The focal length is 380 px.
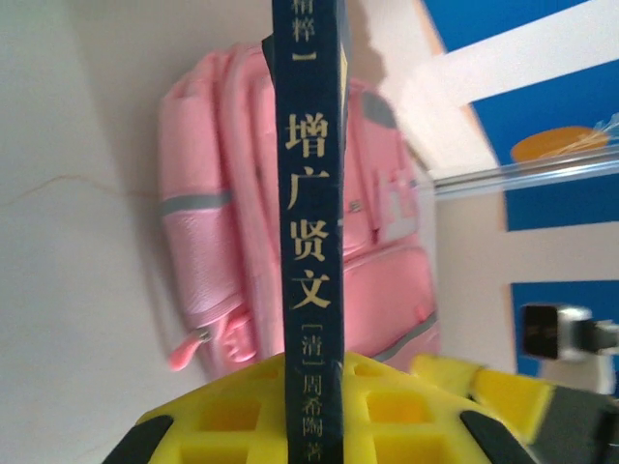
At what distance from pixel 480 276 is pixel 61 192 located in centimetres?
80.0

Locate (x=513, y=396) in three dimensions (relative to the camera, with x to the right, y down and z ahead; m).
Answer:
(0.115, 0.095, 0.214)

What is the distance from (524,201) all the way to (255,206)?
0.738 m

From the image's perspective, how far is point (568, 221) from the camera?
76.2cm

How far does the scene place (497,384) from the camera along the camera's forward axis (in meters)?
0.223

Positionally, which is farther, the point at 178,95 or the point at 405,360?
the point at 405,360

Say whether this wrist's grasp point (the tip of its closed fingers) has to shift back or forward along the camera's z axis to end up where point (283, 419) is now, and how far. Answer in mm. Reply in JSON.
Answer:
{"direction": "back", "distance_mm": 30}

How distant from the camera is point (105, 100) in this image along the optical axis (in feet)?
0.852

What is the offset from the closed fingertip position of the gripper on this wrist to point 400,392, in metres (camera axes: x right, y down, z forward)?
(0.015, -0.004, -0.023)

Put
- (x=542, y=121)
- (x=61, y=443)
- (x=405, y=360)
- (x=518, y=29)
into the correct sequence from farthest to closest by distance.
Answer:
(x=542, y=121) → (x=518, y=29) → (x=405, y=360) → (x=61, y=443)

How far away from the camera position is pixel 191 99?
26.1 cm

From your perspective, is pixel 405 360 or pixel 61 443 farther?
pixel 405 360

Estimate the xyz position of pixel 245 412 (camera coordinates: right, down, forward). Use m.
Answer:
(-0.012, 0.035, 0.072)

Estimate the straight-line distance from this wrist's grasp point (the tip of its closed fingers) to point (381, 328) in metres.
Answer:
0.292

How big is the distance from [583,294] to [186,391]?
0.744 meters

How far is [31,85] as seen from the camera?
22.3cm

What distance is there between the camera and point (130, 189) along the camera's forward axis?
26.6 cm

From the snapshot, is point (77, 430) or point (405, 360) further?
point (405, 360)

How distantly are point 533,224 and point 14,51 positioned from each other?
869 millimetres

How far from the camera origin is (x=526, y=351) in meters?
0.294

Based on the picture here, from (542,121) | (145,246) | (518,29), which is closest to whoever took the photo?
(145,246)

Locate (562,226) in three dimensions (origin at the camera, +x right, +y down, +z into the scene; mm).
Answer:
(511, -6, 764)

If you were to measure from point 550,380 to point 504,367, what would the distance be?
547 millimetres

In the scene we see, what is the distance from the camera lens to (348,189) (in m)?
0.361

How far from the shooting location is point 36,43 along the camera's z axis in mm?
228

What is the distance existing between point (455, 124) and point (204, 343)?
0.617 metres

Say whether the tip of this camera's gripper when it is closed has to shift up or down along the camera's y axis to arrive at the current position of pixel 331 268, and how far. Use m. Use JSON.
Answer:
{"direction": "up", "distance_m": 0.029}
